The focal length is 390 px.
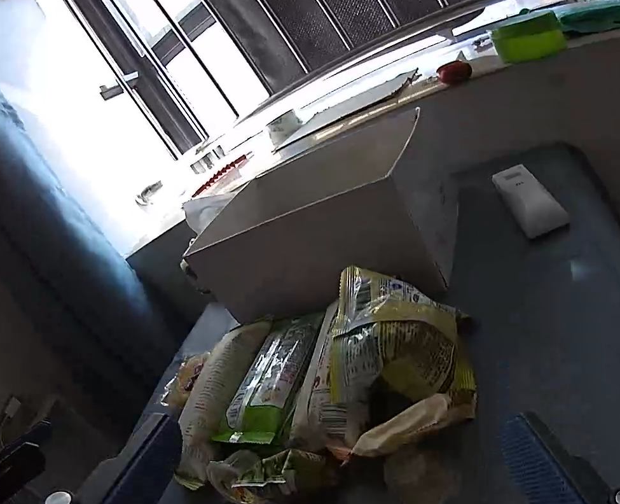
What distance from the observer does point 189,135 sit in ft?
3.847

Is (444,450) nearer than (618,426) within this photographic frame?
No

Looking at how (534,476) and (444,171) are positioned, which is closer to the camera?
(534,476)

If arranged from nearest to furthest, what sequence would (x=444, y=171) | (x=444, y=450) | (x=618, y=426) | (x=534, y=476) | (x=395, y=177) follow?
(x=534, y=476), (x=618, y=426), (x=444, y=450), (x=395, y=177), (x=444, y=171)

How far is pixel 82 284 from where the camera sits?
71.7cm

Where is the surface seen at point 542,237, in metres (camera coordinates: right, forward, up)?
(0.209, 0.311, 0.019)

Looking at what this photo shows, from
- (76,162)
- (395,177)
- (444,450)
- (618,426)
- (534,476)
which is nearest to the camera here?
(534,476)

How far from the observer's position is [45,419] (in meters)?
0.799

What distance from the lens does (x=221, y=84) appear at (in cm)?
102.5

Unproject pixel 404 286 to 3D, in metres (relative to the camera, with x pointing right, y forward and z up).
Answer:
(0.064, 0.262, -0.023)

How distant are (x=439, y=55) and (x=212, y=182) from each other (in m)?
0.600

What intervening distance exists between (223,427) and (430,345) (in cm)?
19.4

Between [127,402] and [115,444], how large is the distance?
23.0 cm

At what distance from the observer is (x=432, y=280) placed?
1.065ft

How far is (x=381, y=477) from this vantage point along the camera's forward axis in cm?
21.6

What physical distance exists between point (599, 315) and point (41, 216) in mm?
875

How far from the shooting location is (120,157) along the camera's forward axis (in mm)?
969

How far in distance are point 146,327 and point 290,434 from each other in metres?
0.627

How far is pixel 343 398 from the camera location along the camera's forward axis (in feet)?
0.747

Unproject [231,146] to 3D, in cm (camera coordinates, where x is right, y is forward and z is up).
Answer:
(-23.9, 114.4, 32.2)

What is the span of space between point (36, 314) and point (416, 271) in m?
0.888

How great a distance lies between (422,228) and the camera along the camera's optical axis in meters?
0.307

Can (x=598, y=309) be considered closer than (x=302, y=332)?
Yes
